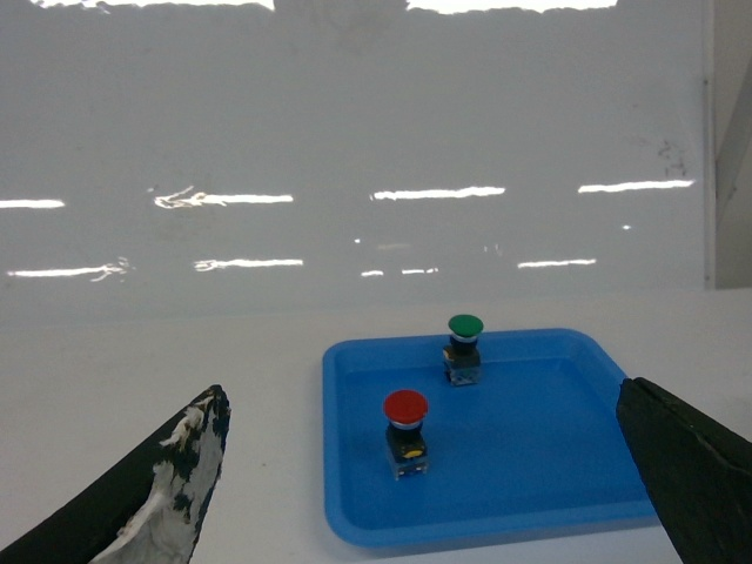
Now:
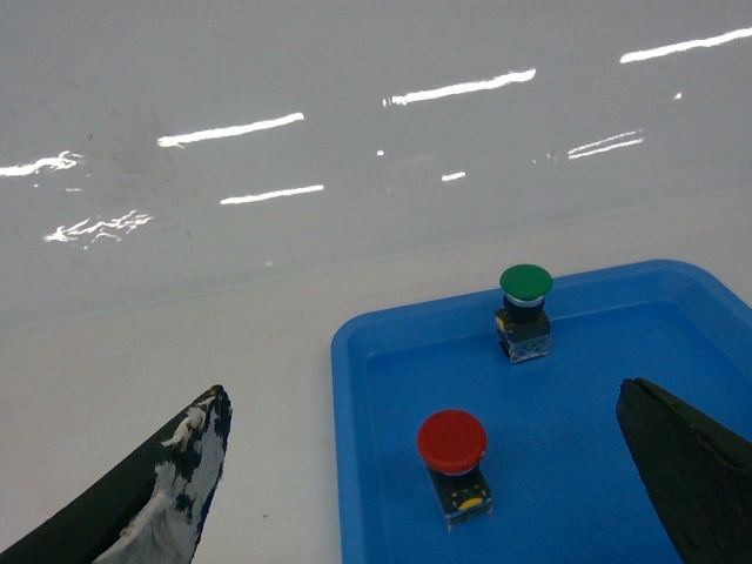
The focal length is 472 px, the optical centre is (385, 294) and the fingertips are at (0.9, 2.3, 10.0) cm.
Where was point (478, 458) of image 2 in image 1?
[422, 418]
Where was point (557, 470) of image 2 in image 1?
[475, 452]
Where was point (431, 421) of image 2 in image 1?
[393, 395]
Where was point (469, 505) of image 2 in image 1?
[412, 454]
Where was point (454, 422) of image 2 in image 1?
[408, 396]
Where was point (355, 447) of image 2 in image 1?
[337, 419]
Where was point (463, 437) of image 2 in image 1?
[412, 405]
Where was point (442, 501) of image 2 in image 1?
[394, 453]
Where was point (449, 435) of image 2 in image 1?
[404, 403]
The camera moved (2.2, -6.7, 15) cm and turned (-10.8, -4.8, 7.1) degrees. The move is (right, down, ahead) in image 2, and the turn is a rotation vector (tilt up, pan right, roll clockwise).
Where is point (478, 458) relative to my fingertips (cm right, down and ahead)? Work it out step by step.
Match in image 1: (422, 418)
Lens distortion: small
Corrected for the turn = (422, 418) rotated by (10.8, 4.8, -7.1) degrees = (470, 320)
Shift in y = 320 − 458 = -138 px
Pixels from centre = 320 − 294 = 26 px
Depth = (focal length × move down − pixels from centre × move ahead) / shift = (472 × (-6.7) − 26 × 15) / (-138) = (-3162.4 − 390) / (-138) = -3552.4 / (-138) = 25.7 cm
Right of the camera = (x − centre x) × depth / focal length = (478 − 385) × 25.7 / 472 = 5.1 cm
Down from the camera = (y − centre y) × depth / focal length = (458 − 294) × 25.7 / 472 = 8.9 cm
From the fingertips = (right, down, depth) − fingertips = (5.1, 8.9, 25.7) − (0.9, 2.3, 10.0) = (4.2, 6.6, 15.7) cm
Between the fingers? no
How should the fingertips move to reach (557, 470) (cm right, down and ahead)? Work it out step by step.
Match in image 1: (475, 452)
Lens distortion: small
Corrected for the turn = (475, 452) rotated by (10.8, 4.8, -7.1) degrees = (525, 346)
Shift in y = 346 − 470 = -124 px
Pixels from centre = 346 − 294 = 52 px
Depth = (focal length × move down − pixels from centre × move ahead) / shift = (472 × (-6.7) − 52 × 15) / (-124) = (-3162.4 − 780) / (-124) = -3942.4 / (-124) = 31.8 cm
Right of the camera ≈ 11.7 cm
Down from the camera ≈ 12.0 cm
From the fingertips = (right, down, depth) − fingertips = (11.7, 12.0, 31.8) − (0.9, 2.3, 10.0) = (10.8, 9.7, 21.8) cm
Between the fingers? no
